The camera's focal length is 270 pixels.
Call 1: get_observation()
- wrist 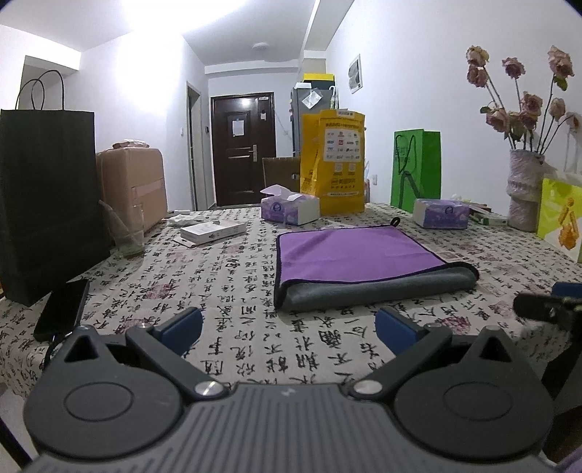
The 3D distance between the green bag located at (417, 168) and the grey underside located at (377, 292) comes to 59.7 centimetres.
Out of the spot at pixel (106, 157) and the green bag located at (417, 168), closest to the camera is the spot at pixel (106, 157).
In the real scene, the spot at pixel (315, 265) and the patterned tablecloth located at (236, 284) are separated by 12.8 centimetres, point to point.
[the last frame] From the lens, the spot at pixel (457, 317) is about 27.2 centimetres away.
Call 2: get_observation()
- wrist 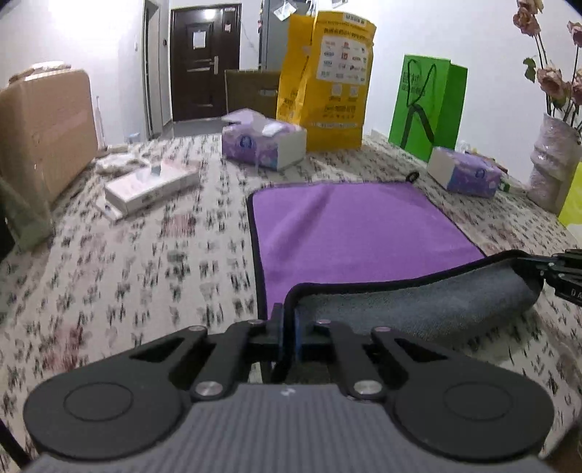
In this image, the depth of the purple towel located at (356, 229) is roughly 31.1 centimetres.
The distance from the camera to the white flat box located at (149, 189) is 33.6 centimetres.
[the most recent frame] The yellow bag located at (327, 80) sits 44.6 centimetres from the camera.
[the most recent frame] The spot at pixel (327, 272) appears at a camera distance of 25.1 centimetres.
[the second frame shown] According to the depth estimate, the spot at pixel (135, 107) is 246.2 centimetres from the camera.
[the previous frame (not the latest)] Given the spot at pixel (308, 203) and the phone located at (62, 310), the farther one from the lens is the spot at pixel (308, 203).
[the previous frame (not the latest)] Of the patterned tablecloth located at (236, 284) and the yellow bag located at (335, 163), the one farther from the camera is the yellow bag.
